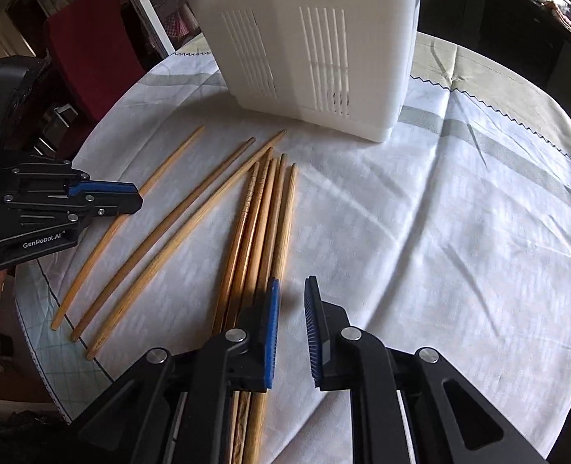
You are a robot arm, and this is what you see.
In camera coordinates, the spot at pixel (329, 24) has a depth of 4 inches.
The range from the camera to the spot at pixel (298, 419) is 4 inches.
In the depth comparison of the spot at pixel (450, 80) and the spot at pixel (230, 373), the closer one is the spot at pixel (230, 373).
The distance between the lens and the spot at pixel (80, 267) is 7 inches.
